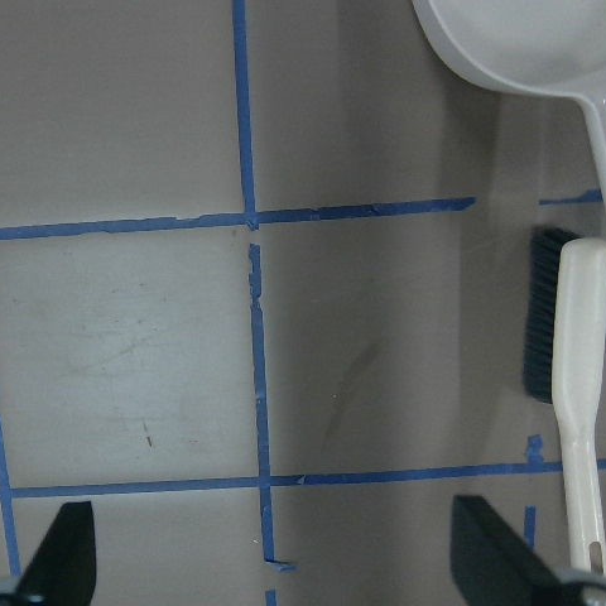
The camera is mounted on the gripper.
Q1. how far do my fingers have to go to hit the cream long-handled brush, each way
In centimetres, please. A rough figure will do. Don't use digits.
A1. twenty-five centimetres right / zero centimetres up / twenty-nine centimetres forward

